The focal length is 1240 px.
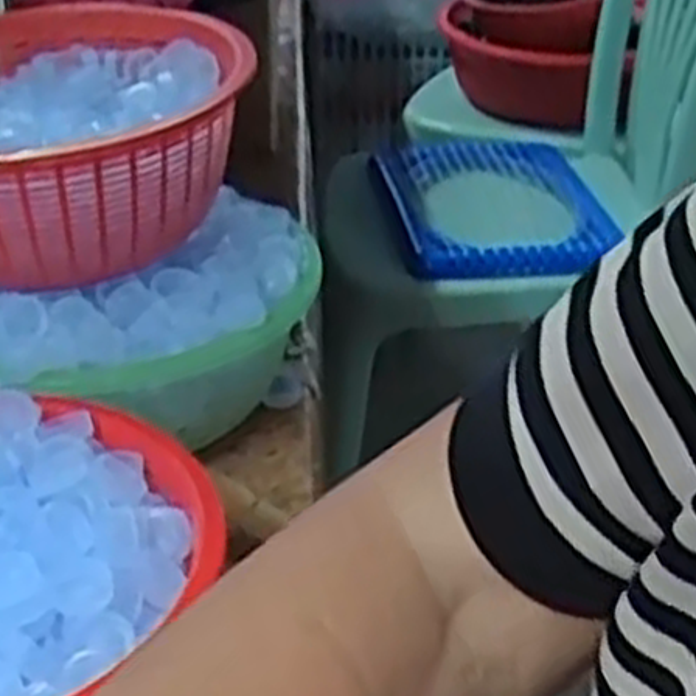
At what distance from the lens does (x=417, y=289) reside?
1.372 meters

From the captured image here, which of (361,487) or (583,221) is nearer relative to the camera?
(361,487)

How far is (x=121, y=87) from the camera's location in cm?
58.7

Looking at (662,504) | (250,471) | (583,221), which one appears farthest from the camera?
(583,221)

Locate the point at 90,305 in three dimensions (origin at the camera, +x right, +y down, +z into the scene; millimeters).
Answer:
(-109, -18, 521)

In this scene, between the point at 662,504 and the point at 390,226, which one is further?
the point at 390,226

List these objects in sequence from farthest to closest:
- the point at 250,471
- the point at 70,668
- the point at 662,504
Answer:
the point at 250,471 > the point at 70,668 > the point at 662,504

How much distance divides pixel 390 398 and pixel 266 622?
1.092 meters

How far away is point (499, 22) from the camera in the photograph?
189.0 centimetres

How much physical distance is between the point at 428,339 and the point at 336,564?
3.572ft

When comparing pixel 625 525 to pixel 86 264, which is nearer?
pixel 625 525

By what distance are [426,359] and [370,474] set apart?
1.070 meters

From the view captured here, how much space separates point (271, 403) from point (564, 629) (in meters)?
0.318

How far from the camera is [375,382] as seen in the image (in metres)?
1.365

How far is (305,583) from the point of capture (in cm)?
29.3

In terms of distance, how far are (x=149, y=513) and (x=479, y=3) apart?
163.5 cm

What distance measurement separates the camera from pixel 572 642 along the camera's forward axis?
1.008 feet

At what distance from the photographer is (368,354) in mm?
1364

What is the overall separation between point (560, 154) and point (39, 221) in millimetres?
1394

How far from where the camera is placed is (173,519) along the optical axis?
408 mm

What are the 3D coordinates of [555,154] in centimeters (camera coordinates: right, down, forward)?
(29.0, -27.3, 178.5)

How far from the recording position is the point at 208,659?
27.5 centimetres

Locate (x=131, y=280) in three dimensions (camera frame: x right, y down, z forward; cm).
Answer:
(-9.3, -2.9, 53.1)
